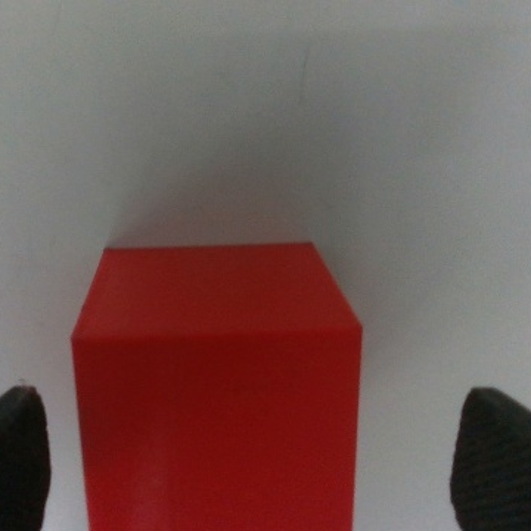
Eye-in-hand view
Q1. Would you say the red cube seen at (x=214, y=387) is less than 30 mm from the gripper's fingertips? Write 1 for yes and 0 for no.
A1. 1

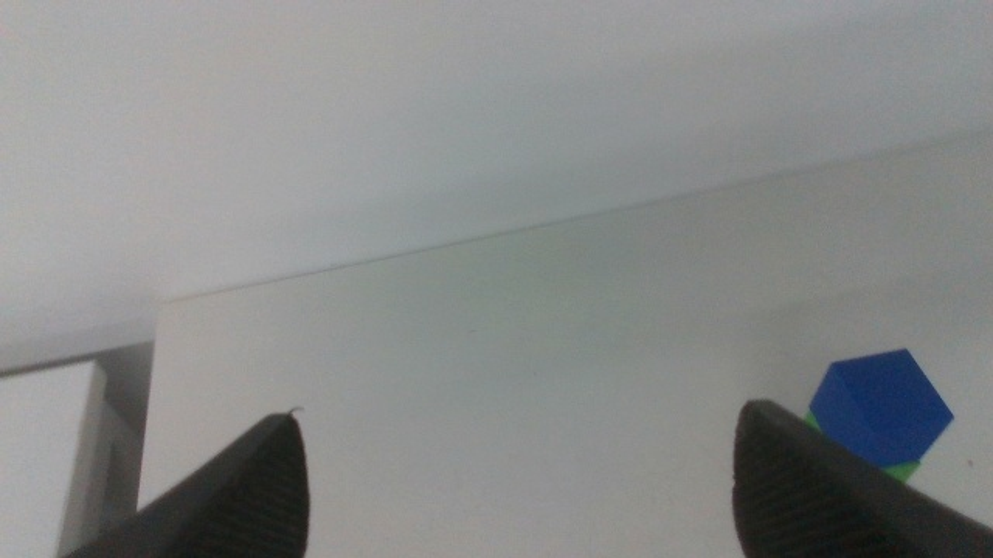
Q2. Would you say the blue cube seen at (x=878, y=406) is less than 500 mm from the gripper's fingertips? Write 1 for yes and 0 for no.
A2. 1

